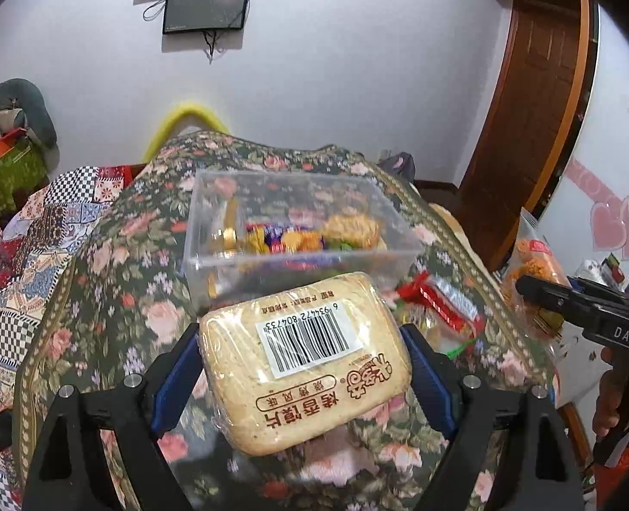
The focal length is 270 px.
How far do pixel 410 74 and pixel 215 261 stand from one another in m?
1.778

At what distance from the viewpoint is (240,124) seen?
1.297 meters

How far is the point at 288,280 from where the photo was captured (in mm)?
261

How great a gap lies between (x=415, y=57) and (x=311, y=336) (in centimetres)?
185.9

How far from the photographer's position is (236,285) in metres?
0.243

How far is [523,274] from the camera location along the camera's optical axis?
147mm

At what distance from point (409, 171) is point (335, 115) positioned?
573 millimetres

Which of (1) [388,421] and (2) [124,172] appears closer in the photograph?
(1) [388,421]

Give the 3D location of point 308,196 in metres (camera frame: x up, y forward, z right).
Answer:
(0.086, 0.381, -0.008)

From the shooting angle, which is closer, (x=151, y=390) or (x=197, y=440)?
(x=151, y=390)

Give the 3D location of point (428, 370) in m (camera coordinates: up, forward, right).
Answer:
(-0.040, 0.080, 0.040)

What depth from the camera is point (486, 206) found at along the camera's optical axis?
5.841 feet

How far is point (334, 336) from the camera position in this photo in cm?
9.2

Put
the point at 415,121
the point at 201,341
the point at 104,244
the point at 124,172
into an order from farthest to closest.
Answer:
the point at 415,121 → the point at 124,172 → the point at 104,244 → the point at 201,341

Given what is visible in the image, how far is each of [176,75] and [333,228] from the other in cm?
129.9

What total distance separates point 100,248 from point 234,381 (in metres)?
0.371

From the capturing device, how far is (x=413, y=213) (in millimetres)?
501

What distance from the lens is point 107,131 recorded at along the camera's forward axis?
989 millimetres

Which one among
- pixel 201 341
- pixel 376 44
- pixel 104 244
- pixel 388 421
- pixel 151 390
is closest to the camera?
pixel 151 390

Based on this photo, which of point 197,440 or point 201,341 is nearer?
point 201,341

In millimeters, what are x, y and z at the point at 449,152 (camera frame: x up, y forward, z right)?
(863, 1898, 1140)

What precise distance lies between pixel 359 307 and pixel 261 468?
165 mm

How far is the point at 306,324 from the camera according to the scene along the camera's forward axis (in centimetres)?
9.2
